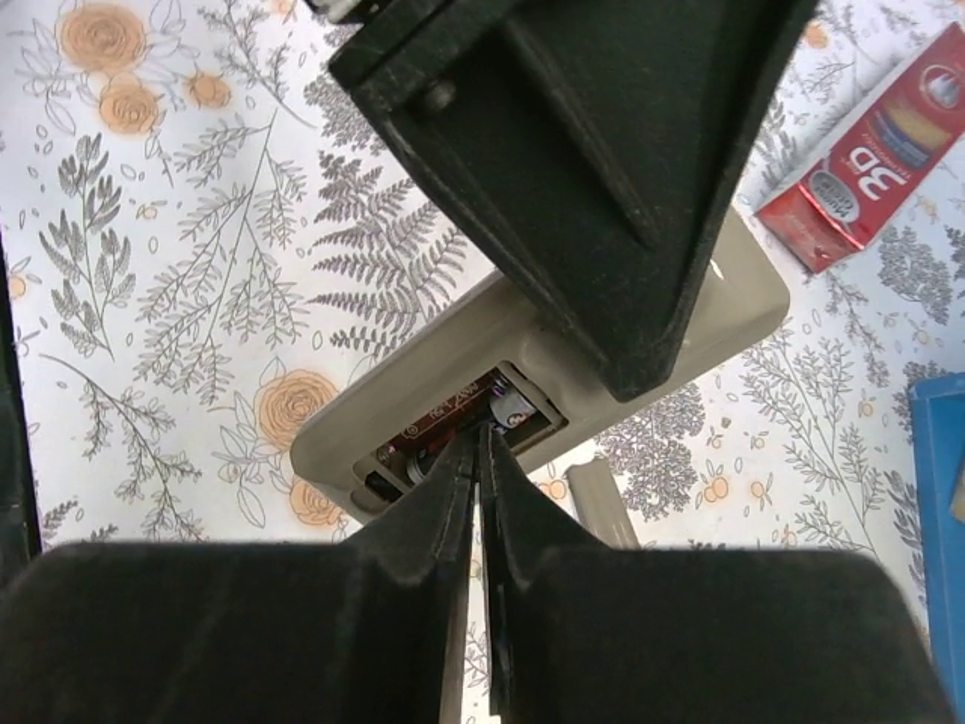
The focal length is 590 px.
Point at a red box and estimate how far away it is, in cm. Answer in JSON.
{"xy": [830, 210], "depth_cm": 33.8}
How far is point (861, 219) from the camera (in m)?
0.341
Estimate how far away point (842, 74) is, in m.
0.414
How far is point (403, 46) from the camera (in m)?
0.078
